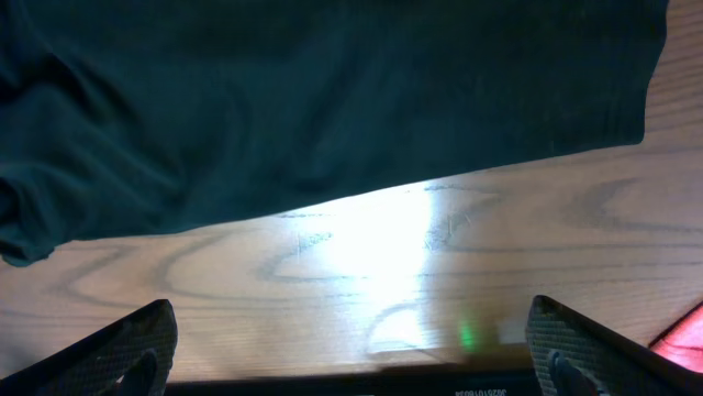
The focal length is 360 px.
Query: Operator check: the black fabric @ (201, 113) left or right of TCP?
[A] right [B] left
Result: [B]
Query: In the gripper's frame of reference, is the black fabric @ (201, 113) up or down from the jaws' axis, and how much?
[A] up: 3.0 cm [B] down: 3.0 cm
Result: [A]
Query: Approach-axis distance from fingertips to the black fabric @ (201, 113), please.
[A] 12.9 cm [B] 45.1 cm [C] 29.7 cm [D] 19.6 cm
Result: [A]
